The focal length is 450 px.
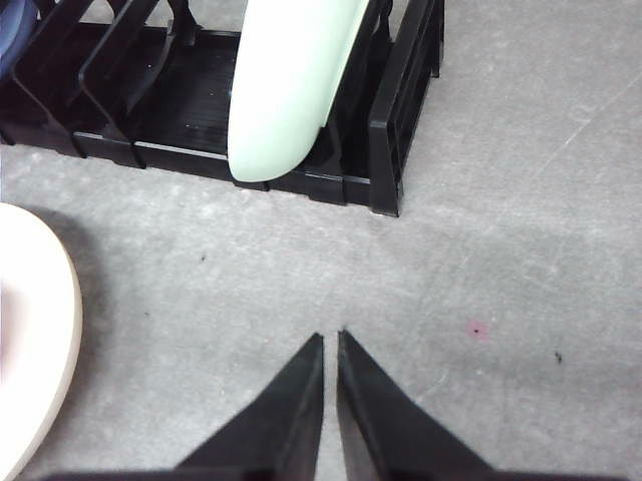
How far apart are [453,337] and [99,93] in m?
0.233

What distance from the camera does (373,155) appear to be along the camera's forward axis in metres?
0.212

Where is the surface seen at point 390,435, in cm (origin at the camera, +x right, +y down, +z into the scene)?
(1.0, 3.2, 7.5)

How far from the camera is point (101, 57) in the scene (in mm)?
252

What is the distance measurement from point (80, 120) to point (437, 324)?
26.9 centimetres

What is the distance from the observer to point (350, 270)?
24.8cm

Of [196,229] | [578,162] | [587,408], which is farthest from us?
[196,229]

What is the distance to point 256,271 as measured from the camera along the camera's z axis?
0.849 ft

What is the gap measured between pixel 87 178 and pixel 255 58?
23.0 cm

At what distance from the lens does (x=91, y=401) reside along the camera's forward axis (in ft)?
0.798

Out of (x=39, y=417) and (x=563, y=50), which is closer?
(x=39, y=417)

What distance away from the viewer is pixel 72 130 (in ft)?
1.004

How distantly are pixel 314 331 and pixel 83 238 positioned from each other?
0.167 meters

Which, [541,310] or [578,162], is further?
[578,162]

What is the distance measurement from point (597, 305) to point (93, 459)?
0.849ft

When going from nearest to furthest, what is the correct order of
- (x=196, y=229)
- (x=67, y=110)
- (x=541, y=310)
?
(x=541, y=310)
(x=196, y=229)
(x=67, y=110)

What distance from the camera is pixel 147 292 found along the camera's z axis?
267 millimetres

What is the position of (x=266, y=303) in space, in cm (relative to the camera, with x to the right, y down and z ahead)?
(-3.5, 3.5, 24.9)

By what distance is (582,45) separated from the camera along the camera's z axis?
0.286 m

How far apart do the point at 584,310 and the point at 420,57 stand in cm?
15.4

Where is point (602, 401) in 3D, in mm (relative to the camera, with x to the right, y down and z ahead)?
(119, 71, 199)

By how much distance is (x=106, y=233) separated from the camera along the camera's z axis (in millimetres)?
291

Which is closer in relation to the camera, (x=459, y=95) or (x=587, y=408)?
(x=587, y=408)
